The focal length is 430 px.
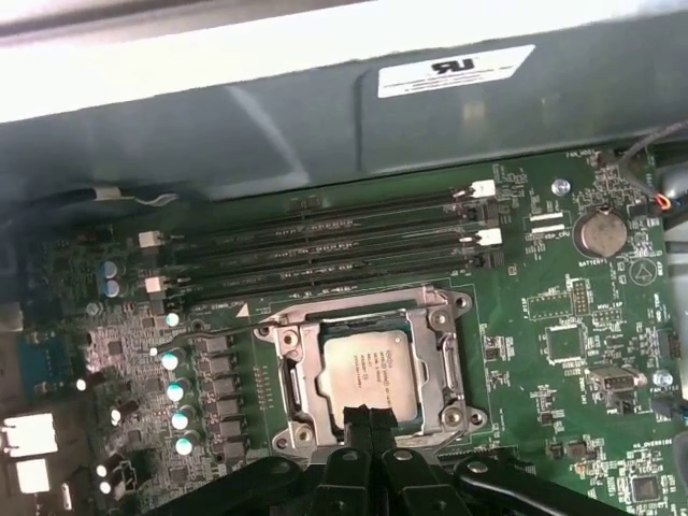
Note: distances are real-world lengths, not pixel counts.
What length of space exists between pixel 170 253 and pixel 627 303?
218 millimetres

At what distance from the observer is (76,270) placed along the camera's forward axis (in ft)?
0.693

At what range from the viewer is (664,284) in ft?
0.652

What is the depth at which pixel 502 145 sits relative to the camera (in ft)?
0.566

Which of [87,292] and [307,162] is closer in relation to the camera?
[307,162]

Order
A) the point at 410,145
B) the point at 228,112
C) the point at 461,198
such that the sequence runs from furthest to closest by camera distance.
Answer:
the point at 461,198
the point at 410,145
the point at 228,112

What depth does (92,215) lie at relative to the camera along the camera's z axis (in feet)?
0.640

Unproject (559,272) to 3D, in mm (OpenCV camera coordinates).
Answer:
(102, 4, 201)

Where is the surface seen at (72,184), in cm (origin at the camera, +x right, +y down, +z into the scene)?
(-9.5, -2.8, 14.8)

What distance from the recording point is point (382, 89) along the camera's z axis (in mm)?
94

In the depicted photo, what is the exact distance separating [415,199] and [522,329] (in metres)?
0.081

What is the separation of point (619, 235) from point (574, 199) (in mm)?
26

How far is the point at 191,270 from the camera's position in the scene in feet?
0.676

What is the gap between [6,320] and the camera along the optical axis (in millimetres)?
186

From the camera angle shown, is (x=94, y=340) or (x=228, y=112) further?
(x=94, y=340)

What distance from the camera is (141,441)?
0.213 meters

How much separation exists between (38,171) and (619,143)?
0.759 feet
